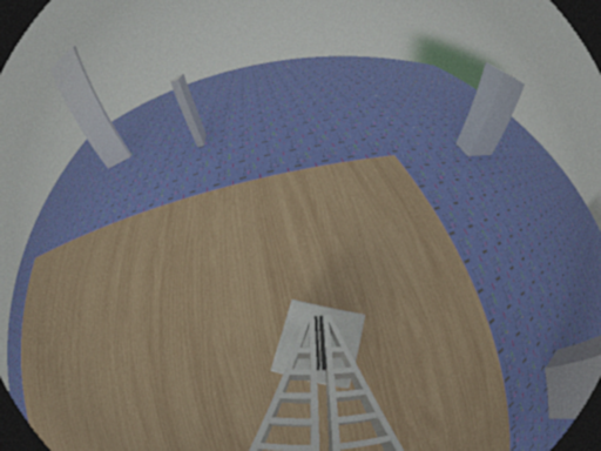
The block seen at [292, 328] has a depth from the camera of 5.2 inches.
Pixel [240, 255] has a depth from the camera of 8.8 inches.
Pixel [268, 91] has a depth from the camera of 84.6 inches.
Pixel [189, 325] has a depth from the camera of 7.1 inches.
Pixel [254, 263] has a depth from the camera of 8.6 inches.
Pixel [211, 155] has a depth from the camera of 57.6 inches.
